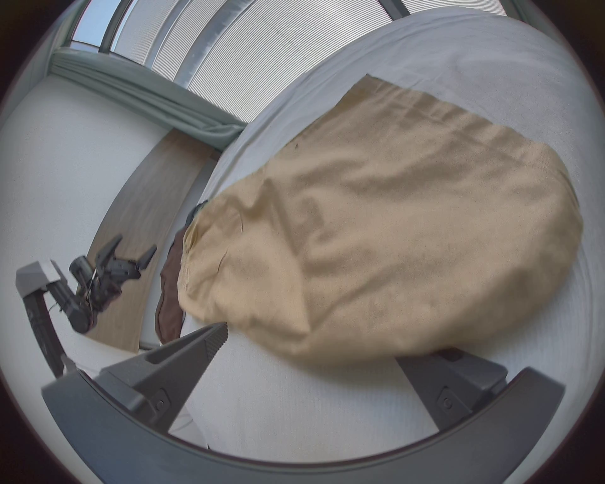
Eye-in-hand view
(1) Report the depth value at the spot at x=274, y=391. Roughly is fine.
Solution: 10cm.
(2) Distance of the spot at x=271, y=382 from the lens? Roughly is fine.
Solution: 10cm.
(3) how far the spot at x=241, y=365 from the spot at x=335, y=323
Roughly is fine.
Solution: 13cm.
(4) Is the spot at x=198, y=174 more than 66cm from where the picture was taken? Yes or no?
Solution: Yes.
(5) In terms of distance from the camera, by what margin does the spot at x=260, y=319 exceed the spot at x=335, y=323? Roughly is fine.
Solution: 3cm.
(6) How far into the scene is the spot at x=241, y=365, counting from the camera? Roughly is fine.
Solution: 13cm.
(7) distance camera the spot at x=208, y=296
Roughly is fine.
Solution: 19cm.
